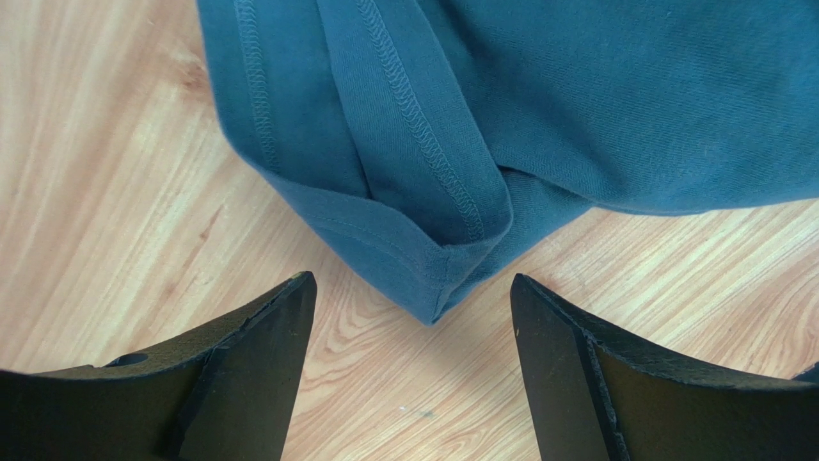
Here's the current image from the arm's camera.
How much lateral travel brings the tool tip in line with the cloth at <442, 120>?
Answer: Right by 10 mm
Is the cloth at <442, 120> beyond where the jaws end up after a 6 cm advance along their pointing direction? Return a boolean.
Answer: False
